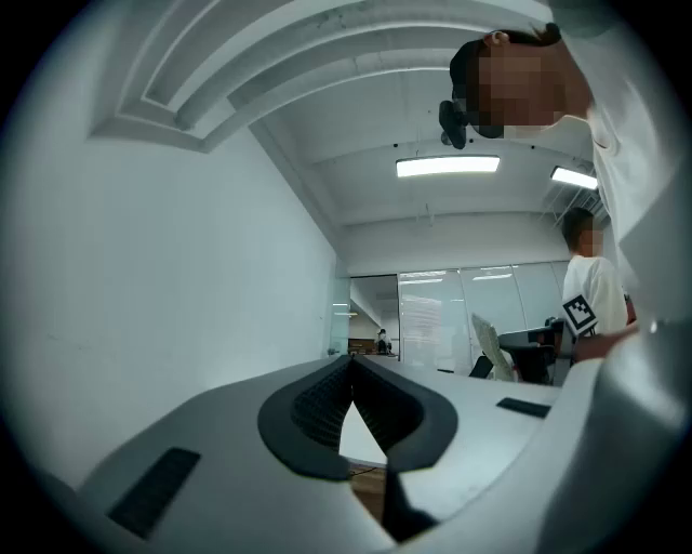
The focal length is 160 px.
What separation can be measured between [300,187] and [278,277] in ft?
4.551

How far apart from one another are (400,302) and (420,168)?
80.56 inches

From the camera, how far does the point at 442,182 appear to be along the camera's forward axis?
227.9 centimetres

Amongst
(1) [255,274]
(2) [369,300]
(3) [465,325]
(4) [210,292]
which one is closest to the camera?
(4) [210,292]

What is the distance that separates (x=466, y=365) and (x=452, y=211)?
8.727 feet

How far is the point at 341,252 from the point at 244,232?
247.1 centimetres

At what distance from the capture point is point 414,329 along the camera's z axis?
249.6cm

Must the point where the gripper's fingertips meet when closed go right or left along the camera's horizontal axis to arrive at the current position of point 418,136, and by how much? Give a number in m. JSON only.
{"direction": "right", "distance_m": 0.810}

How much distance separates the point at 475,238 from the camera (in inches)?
106.62

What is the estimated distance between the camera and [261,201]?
3.714 ft

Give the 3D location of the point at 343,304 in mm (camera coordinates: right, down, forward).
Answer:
(-91, 484, 2661)

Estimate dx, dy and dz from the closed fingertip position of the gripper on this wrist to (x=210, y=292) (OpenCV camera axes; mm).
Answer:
(-772, 43, 630)

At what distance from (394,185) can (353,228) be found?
1354mm

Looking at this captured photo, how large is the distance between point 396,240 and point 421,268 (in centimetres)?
76.4

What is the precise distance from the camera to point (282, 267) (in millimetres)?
1381

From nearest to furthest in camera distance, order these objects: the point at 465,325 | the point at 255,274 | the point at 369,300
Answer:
the point at 255,274, the point at 465,325, the point at 369,300

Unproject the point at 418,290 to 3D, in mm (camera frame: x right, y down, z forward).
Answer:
(1225, 267, 2717)

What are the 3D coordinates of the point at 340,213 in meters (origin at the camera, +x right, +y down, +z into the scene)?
(-0.177, -1.243, 3.165)

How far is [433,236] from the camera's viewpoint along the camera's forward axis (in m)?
2.976

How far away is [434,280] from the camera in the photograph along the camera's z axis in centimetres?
270.2

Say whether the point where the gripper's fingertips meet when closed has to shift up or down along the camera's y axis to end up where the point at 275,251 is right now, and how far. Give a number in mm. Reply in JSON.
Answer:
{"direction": "up", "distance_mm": 253}

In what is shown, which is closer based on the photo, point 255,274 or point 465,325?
point 255,274

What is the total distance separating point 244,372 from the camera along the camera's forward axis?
87.4 centimetres

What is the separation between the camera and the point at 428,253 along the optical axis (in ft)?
9.451

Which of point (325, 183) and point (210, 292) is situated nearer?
point (210, 292)

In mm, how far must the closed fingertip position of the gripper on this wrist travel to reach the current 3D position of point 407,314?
2764

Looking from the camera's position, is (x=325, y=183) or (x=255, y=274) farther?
(x=325, y=183)
